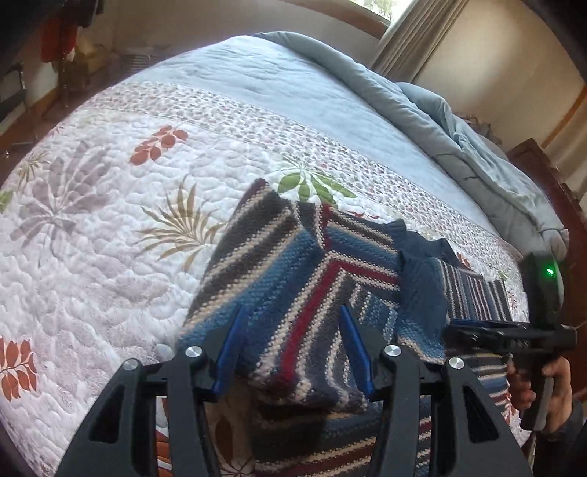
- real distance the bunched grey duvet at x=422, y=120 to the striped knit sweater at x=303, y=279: 84.2 cm
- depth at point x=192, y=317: 13.2 cm
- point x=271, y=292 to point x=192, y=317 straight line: 6.3 cm
